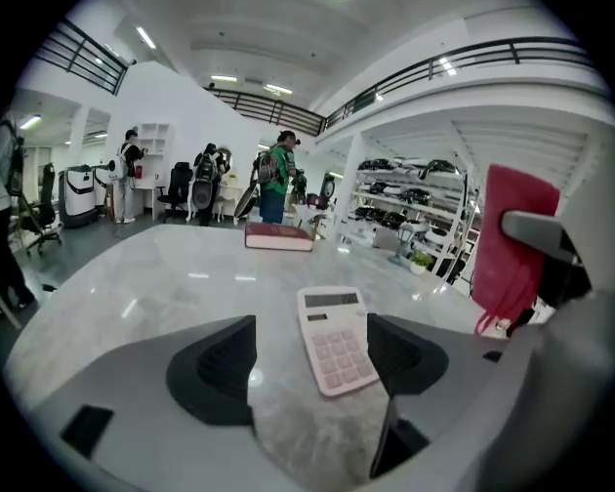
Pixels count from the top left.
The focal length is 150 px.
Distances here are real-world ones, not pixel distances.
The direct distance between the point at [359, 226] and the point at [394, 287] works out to 2.4 m.
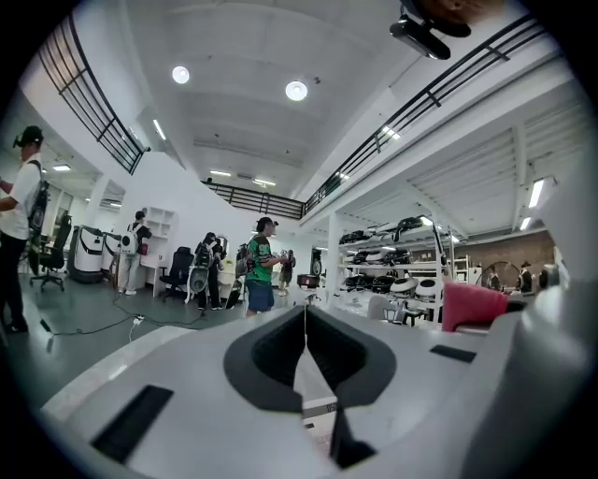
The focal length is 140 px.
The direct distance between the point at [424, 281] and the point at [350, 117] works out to 4.2 m.
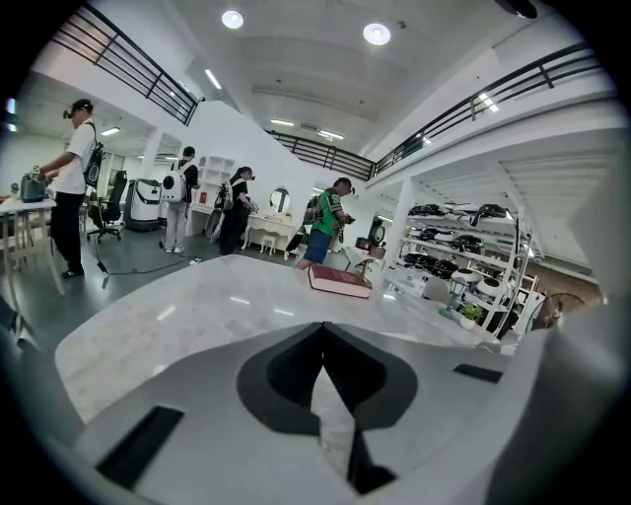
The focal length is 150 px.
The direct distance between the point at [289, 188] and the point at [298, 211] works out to 0.6 m.
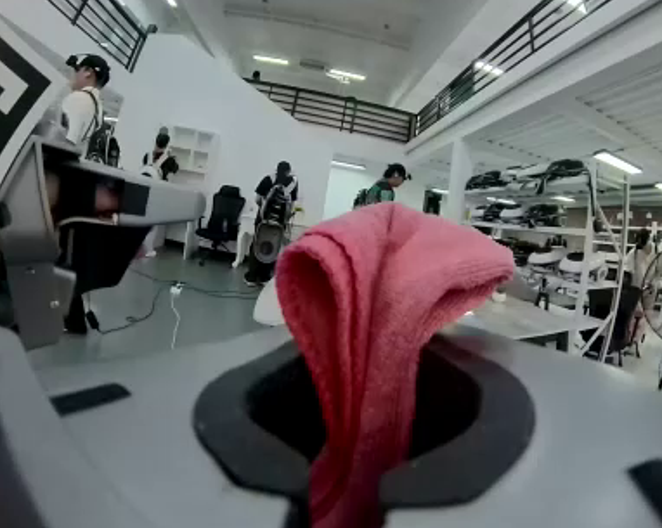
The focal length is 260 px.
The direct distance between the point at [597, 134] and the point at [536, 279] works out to 2.5 m.
